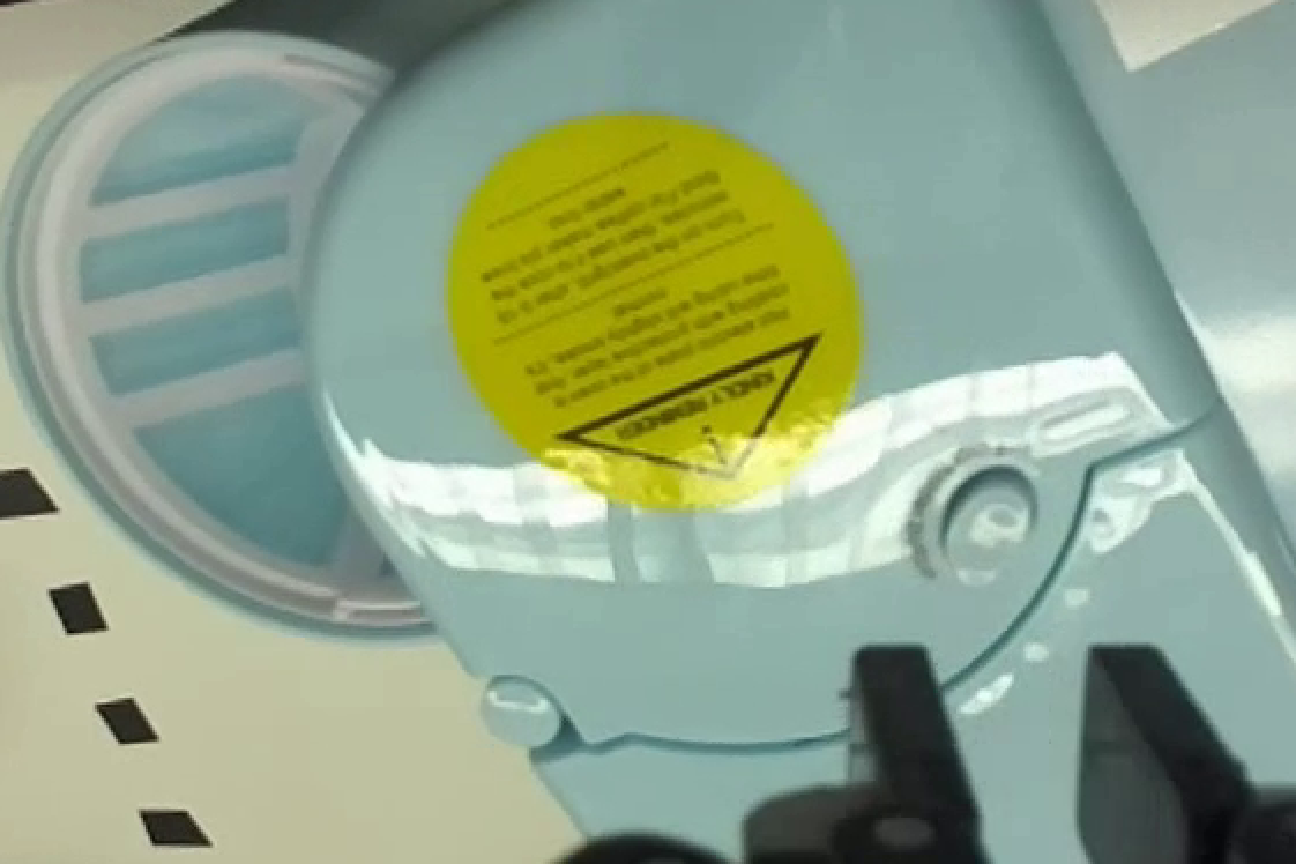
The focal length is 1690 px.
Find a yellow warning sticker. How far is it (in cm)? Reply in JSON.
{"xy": [657, 315], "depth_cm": 25.3}
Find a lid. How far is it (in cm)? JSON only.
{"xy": [946, 252], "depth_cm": 23.8}
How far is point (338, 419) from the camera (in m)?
0.28
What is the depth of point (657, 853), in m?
0.12
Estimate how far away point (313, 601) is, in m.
0.32
